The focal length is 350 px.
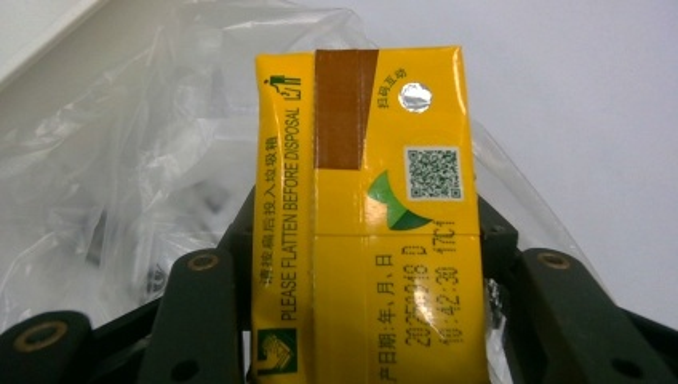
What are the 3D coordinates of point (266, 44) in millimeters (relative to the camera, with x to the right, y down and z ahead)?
(-28, -58, 135)

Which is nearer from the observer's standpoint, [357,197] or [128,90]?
[357,197]

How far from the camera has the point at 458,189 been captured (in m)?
0.074

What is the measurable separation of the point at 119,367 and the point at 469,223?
7.1cm

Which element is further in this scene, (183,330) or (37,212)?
(37,212)

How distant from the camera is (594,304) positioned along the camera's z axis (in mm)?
60

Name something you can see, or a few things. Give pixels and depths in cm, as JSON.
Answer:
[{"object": "yellow carton", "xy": [368, 216], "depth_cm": 7.3}]

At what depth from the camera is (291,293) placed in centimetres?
7.1

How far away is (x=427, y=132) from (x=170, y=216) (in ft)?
0.515

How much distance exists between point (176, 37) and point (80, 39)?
3.6cm

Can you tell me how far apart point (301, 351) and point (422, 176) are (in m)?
0.043

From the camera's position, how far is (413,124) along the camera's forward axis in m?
0.077

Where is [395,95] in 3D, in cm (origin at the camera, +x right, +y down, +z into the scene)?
(1.3, -2.2, 7.8)

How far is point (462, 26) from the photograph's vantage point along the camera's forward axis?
224mm

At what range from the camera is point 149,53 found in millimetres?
161

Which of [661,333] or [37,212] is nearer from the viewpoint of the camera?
[661,333]

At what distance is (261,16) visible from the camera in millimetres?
220

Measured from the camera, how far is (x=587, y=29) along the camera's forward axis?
224 mm
